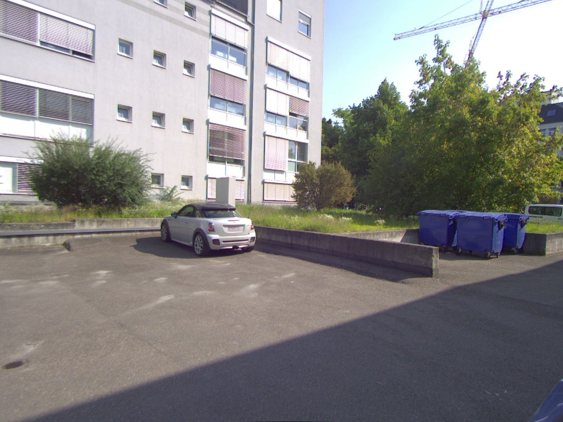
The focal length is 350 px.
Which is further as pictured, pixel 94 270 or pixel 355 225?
pixel 355 225

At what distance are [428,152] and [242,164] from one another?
36.3 ft

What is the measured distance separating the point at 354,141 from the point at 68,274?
1193 inches

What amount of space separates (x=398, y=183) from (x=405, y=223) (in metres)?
3.42

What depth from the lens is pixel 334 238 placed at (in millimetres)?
8943

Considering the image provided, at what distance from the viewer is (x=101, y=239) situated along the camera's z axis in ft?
35.9

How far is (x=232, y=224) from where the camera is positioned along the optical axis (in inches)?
373

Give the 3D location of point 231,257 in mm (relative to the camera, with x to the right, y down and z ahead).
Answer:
(-1296, 1163, 9142)

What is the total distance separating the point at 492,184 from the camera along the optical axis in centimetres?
1448

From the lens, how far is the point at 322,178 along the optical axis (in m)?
20.8

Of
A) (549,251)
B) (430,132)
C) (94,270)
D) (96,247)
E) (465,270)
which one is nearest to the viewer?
(94,270)

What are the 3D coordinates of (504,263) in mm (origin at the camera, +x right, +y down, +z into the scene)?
(6027, 1364, 9276)

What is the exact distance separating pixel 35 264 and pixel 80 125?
1024cm

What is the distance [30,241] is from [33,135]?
6781 millimetres

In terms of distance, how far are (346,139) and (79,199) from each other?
84.8ft

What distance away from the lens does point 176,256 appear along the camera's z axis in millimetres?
9094

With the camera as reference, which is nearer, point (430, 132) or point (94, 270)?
point (94, 270)

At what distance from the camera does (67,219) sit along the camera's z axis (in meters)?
11.2

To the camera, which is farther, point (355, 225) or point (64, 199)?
point (64, 199)

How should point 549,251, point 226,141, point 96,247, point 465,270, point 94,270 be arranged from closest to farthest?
point 94,270 → point 465,270 → point 96,247 → point 549,251 → point 226,141

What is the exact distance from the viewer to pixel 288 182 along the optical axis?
24.9 meters

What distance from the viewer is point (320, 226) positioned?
10.2 m

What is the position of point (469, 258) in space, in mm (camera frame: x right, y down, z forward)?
(5370, 1310, 9805)
